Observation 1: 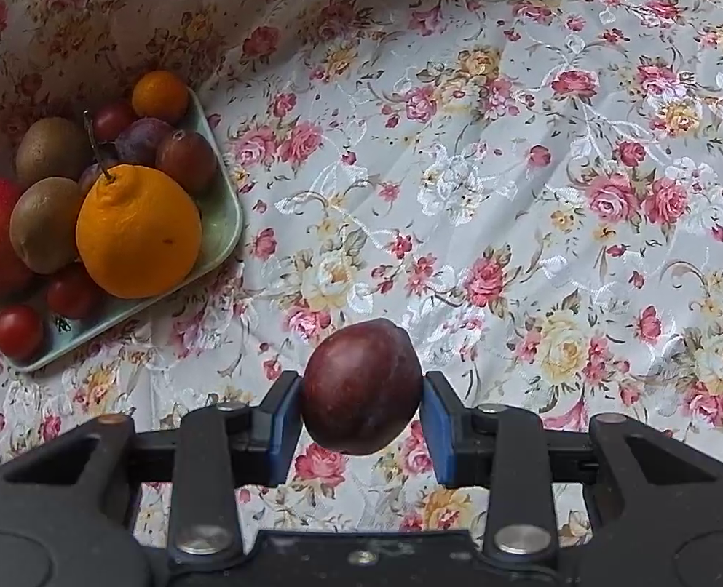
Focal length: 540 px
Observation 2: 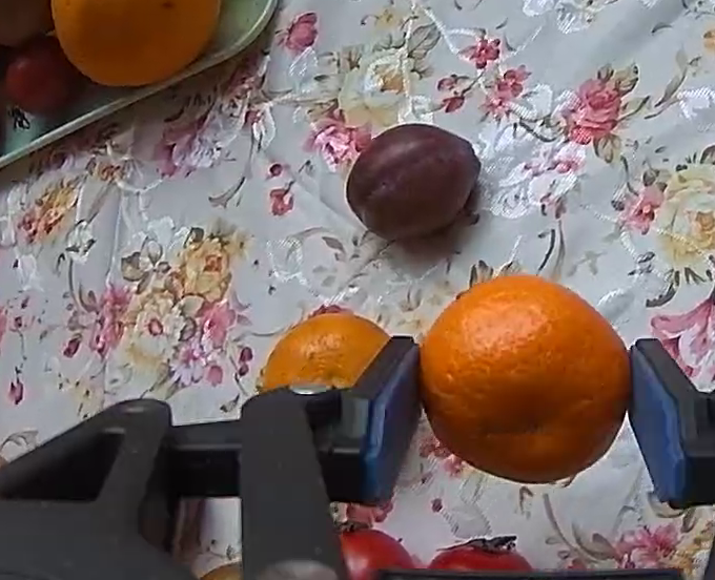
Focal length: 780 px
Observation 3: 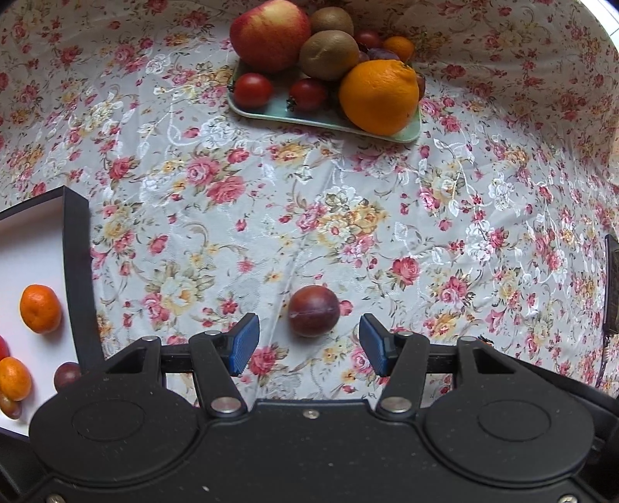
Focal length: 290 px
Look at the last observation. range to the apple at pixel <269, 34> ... 18.5 centimeters.
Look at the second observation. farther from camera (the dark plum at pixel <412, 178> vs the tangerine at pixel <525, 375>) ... The dark plum.
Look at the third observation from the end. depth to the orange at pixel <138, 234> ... 23.9 centimeters.
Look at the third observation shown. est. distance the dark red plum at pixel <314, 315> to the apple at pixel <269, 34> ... 22.3 centimeters.
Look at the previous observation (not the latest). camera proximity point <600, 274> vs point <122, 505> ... Point <122, 505>.
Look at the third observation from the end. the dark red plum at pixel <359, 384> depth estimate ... 12.0 centimeters.
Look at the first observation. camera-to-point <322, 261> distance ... 27.6 centimeters.
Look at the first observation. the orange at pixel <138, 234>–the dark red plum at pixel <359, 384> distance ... 16.5 centimeters.
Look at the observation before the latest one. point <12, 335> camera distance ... 30.2 centimeters.
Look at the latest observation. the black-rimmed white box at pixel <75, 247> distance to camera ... 16.5 centimeters.
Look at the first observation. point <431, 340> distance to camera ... 25.3 centimeters.
